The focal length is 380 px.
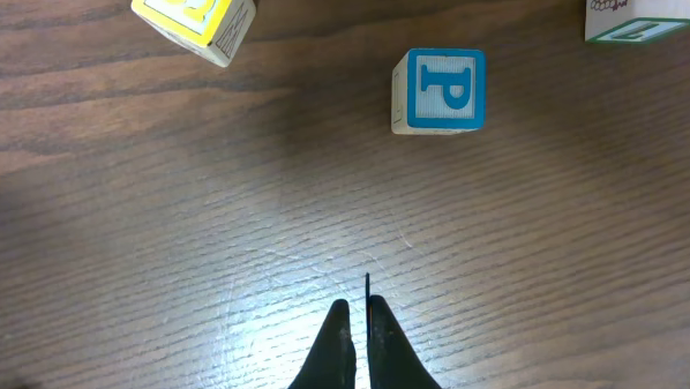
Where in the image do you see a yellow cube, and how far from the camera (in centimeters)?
(193, 16), 13.1 centimeters

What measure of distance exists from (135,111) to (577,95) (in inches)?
7.88

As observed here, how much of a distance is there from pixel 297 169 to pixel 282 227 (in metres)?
0.027

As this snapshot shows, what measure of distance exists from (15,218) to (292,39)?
0.466 ft

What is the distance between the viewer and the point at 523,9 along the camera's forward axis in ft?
0.553

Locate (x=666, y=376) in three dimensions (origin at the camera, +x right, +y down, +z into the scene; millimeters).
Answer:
(164, 93, 187)

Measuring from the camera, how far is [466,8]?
6.57 inches

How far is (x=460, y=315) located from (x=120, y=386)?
0.160 m

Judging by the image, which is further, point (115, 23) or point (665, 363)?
point (665, 363)

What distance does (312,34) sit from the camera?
0.164 meters

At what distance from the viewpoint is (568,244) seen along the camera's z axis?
0.178 metres

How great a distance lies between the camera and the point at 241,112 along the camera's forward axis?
0.164 meters

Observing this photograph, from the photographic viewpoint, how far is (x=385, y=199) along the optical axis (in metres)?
0.171

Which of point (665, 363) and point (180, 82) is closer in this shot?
point (180, 82)

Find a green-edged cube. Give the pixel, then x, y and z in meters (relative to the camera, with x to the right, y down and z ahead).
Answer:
(643, 16), at (0.115, -0.068, 0.141)

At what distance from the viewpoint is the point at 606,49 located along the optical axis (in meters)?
0.172

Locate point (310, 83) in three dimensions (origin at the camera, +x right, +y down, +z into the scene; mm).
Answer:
(-15, -49, 165)

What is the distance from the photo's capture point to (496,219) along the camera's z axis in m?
0.175
